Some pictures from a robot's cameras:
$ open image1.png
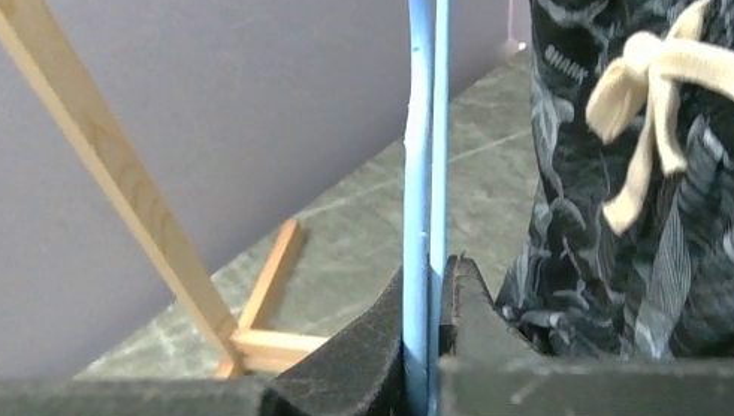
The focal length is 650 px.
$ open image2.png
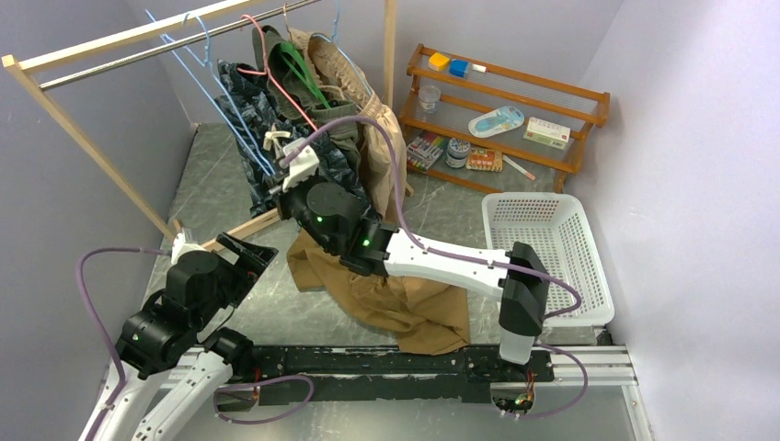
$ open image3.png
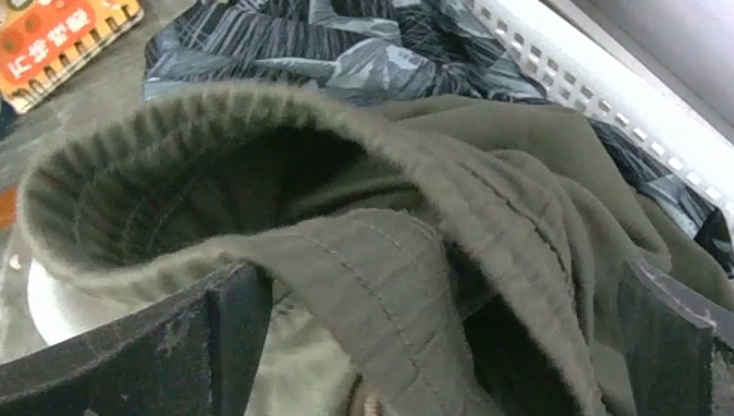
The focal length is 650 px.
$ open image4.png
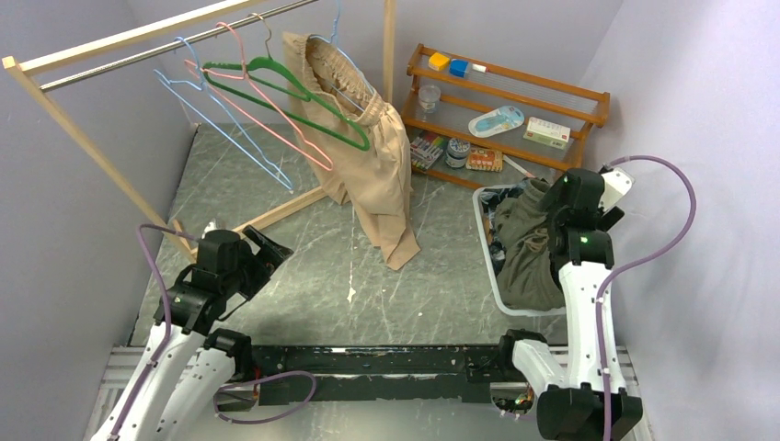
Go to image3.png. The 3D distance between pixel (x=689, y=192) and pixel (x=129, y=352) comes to 24.4 cm.
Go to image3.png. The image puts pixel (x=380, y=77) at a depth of 27.5 cm.
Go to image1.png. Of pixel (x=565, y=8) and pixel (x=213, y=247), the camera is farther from pixel (x=213, y=247).
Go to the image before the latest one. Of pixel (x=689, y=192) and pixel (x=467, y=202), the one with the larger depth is pixel (x=689, y=192).
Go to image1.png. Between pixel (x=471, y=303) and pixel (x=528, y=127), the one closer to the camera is pixel (x=471, y=303).
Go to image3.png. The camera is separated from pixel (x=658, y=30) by 35.8 cm.
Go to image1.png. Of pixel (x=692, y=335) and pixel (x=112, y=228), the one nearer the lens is pixel (x=692, y=335).
